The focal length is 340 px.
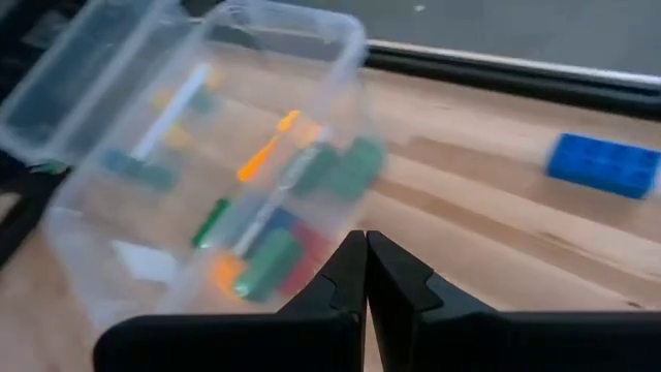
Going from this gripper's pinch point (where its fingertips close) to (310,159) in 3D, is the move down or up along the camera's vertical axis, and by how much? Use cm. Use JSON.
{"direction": "up", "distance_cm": 3.7}

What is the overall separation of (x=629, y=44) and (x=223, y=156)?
147.2 centimetres

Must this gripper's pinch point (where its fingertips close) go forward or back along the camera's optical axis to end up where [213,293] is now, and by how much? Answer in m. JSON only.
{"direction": "forward", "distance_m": 0.120}

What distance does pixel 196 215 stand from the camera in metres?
0.42

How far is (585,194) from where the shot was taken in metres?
0.26

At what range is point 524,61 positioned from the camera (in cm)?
32.3

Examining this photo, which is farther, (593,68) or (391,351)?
(593,68)

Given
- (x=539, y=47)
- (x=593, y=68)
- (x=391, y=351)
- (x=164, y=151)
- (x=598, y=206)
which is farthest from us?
(x=539, y=47)

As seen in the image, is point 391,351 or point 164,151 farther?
point 164,151

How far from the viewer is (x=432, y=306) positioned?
6.0 cm

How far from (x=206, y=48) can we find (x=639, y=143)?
1.262 ft

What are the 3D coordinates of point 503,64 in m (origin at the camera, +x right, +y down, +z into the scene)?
(0.162, -0.119, 0.325)

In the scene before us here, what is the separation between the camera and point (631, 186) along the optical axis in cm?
24.0

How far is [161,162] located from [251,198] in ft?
0.66

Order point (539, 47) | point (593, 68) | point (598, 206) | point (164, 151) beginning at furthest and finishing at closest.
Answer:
point (539, 47) → point (164, 151) → point (593, 68) → point (598, 206)

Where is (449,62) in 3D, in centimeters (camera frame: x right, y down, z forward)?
(11.8, -13.0, 35.2)

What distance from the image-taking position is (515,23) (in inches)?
55.05

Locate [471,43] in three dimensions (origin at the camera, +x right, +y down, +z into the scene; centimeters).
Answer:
(57.9, -61.5, 143.9)

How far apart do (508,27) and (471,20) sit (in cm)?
16.8

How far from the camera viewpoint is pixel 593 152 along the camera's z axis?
255 millimetres

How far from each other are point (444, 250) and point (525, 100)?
6.39 inches

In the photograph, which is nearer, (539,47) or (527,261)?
(527,261)

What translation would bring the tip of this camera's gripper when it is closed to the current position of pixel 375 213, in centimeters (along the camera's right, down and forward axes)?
(2.6, 0.7, 21.6)

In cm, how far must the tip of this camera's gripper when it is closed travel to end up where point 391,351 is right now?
3.9

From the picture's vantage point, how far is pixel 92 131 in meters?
0.37

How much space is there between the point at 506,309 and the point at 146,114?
346 millimetres

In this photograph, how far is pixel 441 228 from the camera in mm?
294
